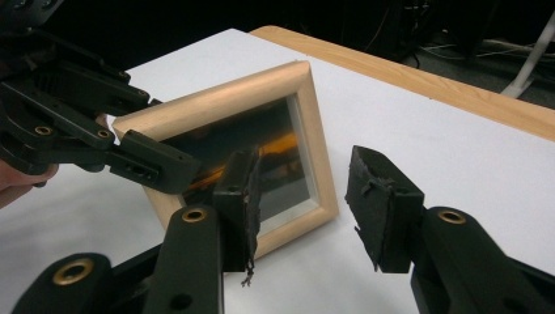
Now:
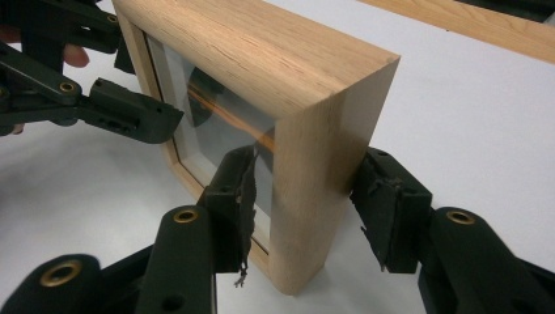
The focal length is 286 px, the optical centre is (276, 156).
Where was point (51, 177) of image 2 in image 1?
[113, 210]
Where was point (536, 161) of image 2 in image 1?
[505, 199]
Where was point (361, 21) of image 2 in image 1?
[362, 89]
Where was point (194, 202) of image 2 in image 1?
hidden
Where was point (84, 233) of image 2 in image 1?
hidden
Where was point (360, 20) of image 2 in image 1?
[361, 88]
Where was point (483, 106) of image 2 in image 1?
[462, 157]
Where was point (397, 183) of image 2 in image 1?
on the gripper
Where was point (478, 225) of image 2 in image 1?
on the gripper
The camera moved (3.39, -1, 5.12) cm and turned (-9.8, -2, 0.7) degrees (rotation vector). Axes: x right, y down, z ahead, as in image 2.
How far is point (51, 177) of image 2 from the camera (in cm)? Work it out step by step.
Match in image 1: (113, 210)
Lens distortion: small
Without the rotation = (113, 210) rotated by (9.8, 2, -0.7) degrees = (129, 162)
Parallax in x = 129 - 51 = 78 px
Pixels from centre = 129 - 276 = -147 px
Depth = (focal length * move right - pixels from centre * move ahead) / parallax = (286 * 3.39 - (-147) * 5.12) / 78 = (969.54 - (-752.64)) / 78 = 1722.18 / 78 = 22.1 cm
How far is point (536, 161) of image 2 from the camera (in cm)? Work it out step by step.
Match in image 1: (505, 199)
Lens distortion: small
Without the rotation = (505, 199) rotated by (9.8, 2, -0.7) degrees = (520, 147)
Parallax in x = 520 - 536 = -16 px
Pixels from centre = 520 - 276 = 244 px
Depth = (focal length * move right - pixels from centre * move ahead) / parallax = (286 * 3.39 - 244 * 5.12) / (-16) = (969.54 - 1249.28) / (-16) = -279.74 / (-16) = 17.5 cm
